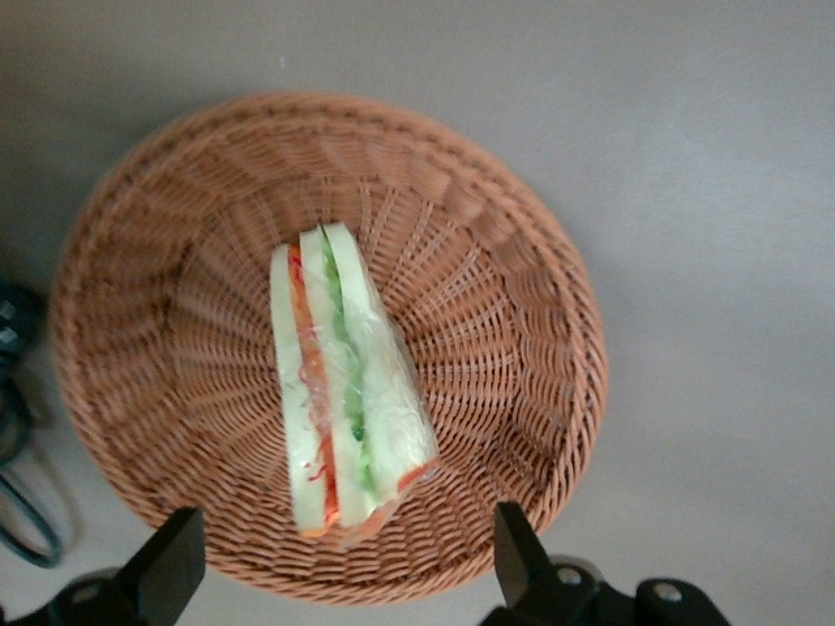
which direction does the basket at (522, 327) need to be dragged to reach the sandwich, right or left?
left
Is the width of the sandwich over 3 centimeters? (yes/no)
yes
